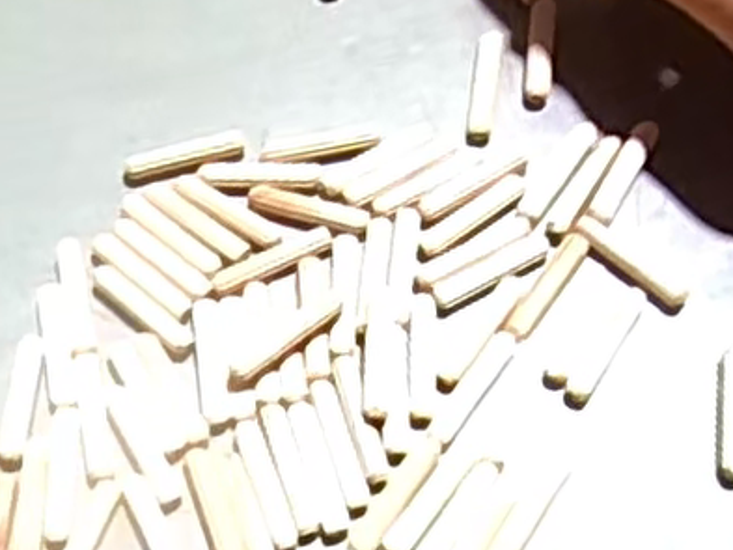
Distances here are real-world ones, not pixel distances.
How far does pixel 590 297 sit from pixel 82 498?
12.1cm

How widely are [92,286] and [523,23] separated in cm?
12.7

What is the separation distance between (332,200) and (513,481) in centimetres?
7.8

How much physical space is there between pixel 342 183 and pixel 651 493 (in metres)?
0.10

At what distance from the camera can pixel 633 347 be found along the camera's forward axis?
276 millimetres

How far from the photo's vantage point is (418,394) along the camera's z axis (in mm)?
268

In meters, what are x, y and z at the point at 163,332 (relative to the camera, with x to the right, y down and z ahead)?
(-0.046, 0.013, 0.275)

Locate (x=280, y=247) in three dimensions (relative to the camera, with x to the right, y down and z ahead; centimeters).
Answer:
(-2.0, -0.7, 28.4)

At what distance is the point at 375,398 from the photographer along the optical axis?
267 millimetres

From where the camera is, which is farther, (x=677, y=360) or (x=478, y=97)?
(x=478, y=97)

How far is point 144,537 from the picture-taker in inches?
10.08

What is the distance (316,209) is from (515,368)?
0.06 m

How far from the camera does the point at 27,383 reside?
26.9cm

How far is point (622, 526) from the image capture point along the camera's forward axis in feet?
0.85

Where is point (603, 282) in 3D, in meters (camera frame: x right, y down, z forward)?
(0.053, 0.002, 0.282)

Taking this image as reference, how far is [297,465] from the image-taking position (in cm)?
26.1

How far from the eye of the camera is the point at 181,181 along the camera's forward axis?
0.951 ft

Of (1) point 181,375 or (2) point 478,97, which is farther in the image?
(2) point 478,97

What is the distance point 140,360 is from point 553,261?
0.10 m

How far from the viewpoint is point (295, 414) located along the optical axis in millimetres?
265

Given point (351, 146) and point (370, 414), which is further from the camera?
point (351, 146)
